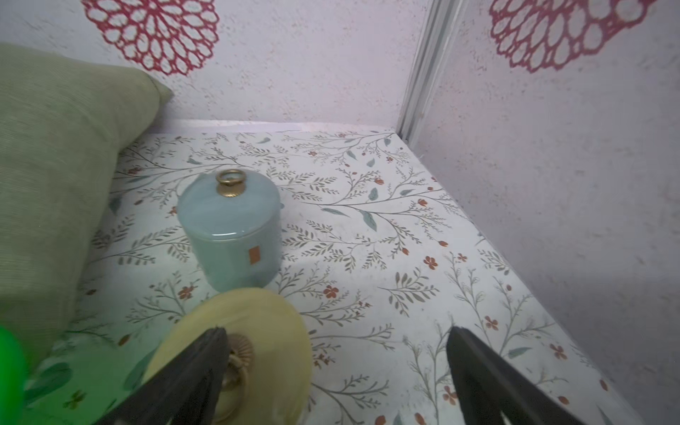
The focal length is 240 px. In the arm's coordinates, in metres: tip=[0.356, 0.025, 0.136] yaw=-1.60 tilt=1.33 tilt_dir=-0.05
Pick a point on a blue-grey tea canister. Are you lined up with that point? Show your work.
Blue-grey tea canister: at (230, 228)
Where the gripper would land, going straight down: (322, 417)
Offset right in the picture ~ -0.080 m
Offset up in the picture ~ 0.089 m
Picture right, in the arm's axes = (cos(yaw), sin(yaw)) = (cos(-1.60), sin(-1.60)) = (-0.029, -1.000)
Picture up, in the arm's axes = (-sin(yaw), cos(yaw)) = (1.000, -0.029)
Move = offset right * picture right + offset up * picture up = -0.080 * (-0.029, -1.000) + 0.089 * (1.000, -0.029) = (0.091, 0.077) m
New position = tip + move = (0.356, 0.025) + (0.091, 0.077) = (0.447, 0.102) m
Length of the move = sqrt(0.091**2 + 0.077**2) = 0.119 m
Lined up (within 0.02 m)? 0.119 >= 0.02, so no
